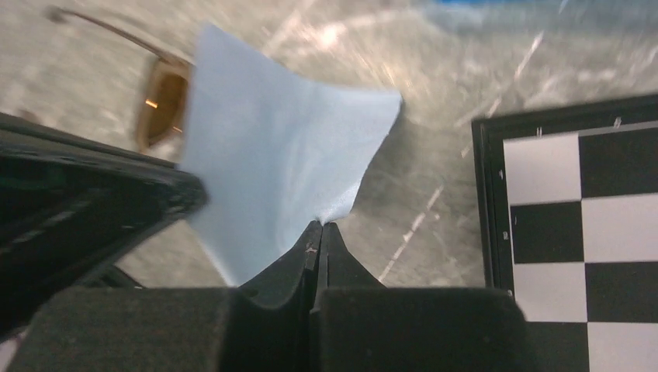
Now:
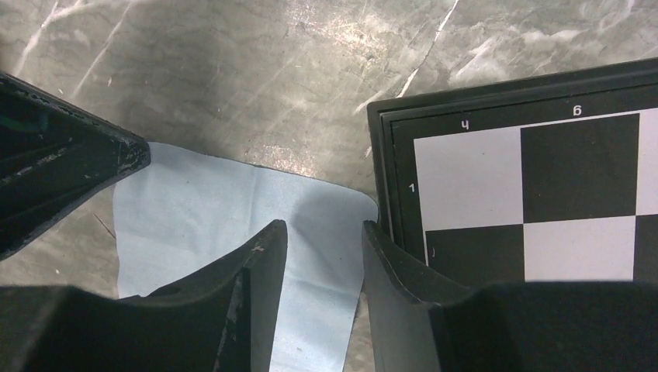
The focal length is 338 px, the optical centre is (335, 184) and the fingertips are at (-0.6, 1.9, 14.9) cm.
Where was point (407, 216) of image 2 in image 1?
[497, 195]
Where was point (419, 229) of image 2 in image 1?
[505, 204]
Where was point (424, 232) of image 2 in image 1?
[509, 206]
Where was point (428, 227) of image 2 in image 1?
[512, 203]
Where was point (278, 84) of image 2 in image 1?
[401, 105]
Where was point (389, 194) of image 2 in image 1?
[485, 181]
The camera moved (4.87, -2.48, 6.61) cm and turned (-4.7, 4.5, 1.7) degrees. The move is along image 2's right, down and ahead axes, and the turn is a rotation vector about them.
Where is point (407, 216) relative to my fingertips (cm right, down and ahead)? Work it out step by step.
Match in image 1: (497, 195)
Lens distortion: small
Without the rotation = (497, 195) rotated by (4.7, -4.5, -1.7) degrees = (465, 163)
Shift in x = 465 − 407 = 58 px
Pixels from centre = 465 − 335 = 130 px
Depth = (focal length × move right − pixels from centre × move ahead) ÷ shift = (338 × 4.87 − 130 × 6.61) ÷ 58 = (1646.06 − 859.3) ÷ 58 = 786.76 ÷ 58 = 13.6 cm
Right of the camera = (x − centre x) × depth ÷ focal length = (407 − 335) × 13.6 ÷ 338 = 2.9 cm
Down from the camera = (y − centre y) × depth ÷ focal length = (216 − 184) × 13.6 ÷ 338 = 1.3 cm
Offset = (right, down, depth) − fingertips = (2.9, 1.3, 13.6) − (-0.6, 1.9, 14.9) = (3.5, -0.6, -1.3) cm
If I closed now, would that point be between the fingertips? maybe
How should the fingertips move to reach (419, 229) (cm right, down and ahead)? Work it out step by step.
Match in image 1: (505, 204)
Lens distortion: small
Without the rotation = (505, 204) rotated by (4.7, -4.5, -1.7) degrees = (473, 172)
Shift in y = 172 − 229 = -57 px
Pixels from centre = 172 − 184 = -12 px
Depth = (focal length × move down − pixels from centre × move ahead) ÷ shift = (338 × (-2.48) − (-12) × 6.61) ÷ (-57) = (-838.24 − (-79.32)) ÷ (-57) = -758.92 ÷ (-57) = 13.3 cm
Right of the camera = (x − centre x) × depth ÷ focal length = (419 − 335) × 13.3 ÷ 338 = 3.3 cm
Down from the camera = (y − centre y) × depth ÷ focal length = (229 − 184) × 13.3 ÷ 338 = 1.8 cm
Offset = (right, down, depth) − fingertips = (3.3, 1.8, 13.3) − (-0.6, 1.9, 14.9) = (3.9, -0.1, -1.6) cm
If I closed now, would that point be between the fingertips? maybe
